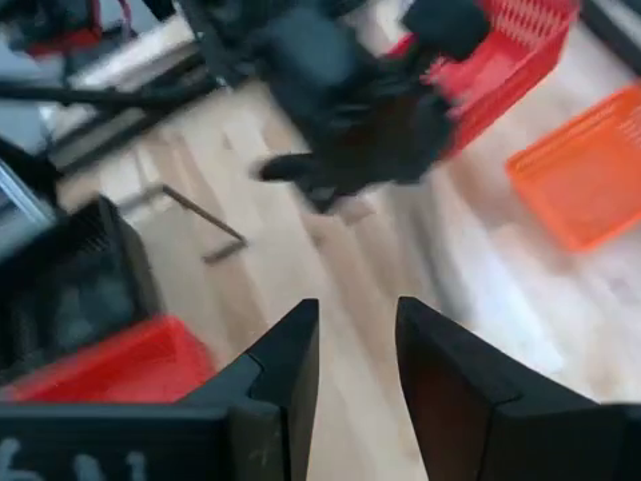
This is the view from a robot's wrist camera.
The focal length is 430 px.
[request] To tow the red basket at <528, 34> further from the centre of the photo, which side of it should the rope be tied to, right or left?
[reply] right
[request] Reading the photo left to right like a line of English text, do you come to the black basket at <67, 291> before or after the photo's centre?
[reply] before
